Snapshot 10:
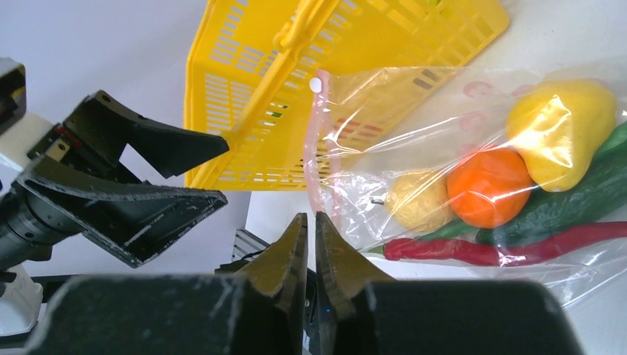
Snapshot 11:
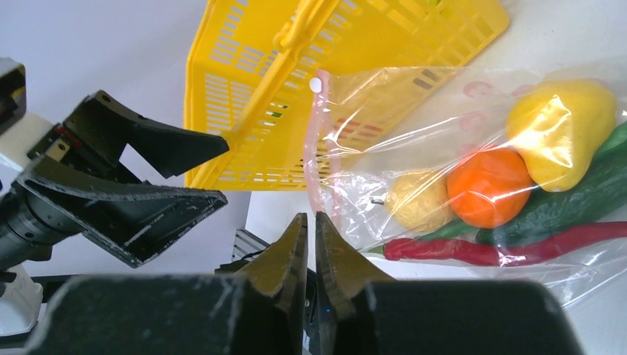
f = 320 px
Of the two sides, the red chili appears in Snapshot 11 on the right.
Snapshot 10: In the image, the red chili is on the right.
